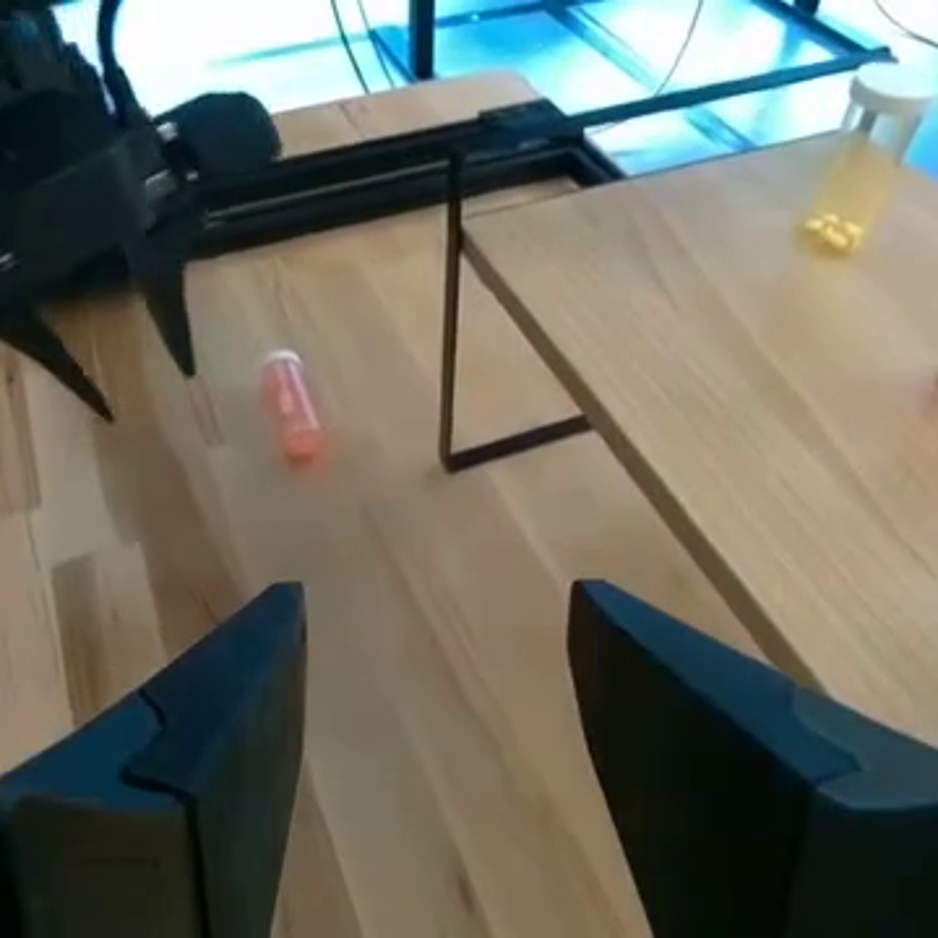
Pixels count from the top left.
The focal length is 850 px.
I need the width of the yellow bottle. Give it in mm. 23mm
